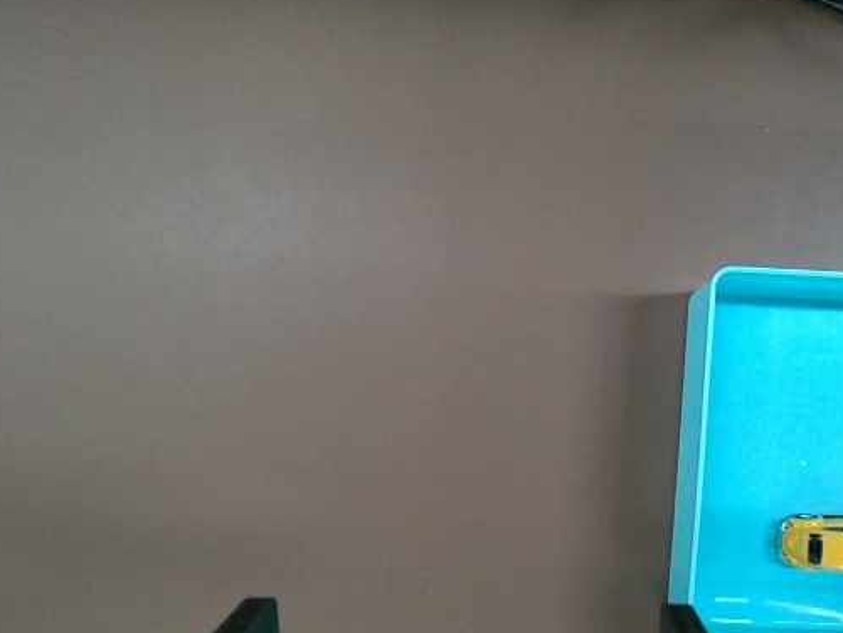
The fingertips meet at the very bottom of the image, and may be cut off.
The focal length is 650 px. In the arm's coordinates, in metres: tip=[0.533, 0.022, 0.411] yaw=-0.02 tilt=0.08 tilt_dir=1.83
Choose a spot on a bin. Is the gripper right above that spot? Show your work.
Bin: pixel (695, 446)
Where the gripper would land: (512, 431)
Offset right in the image ≈ 0.140 m
Offset up in the image ≈ -0.003 m
Image right, in the arm's axes = (cos(yaw), sin(yaw)) = (cos(-0.02), sin(-0.02)) = (1.000, -0.020)
Image up, in the arm's axes = (-sin(yaw), cos(yaw)) = (0.020, 1.000)
Move = offset right × image right + offset up × image up = 0.140 × (1.000, -0.020) + (-0.003) × (0.020, 1.000) = (0.140, -0.006) m
New position = tip + move = (0.533, 0.022) + (0.140, -0.006) = (0.673, 0.016) m
Distance to move = √(0.140² + (-0.006)²) = 0.140 m
Lined up (within 0.02 m)? 0.140 ≥ 0.02, so no
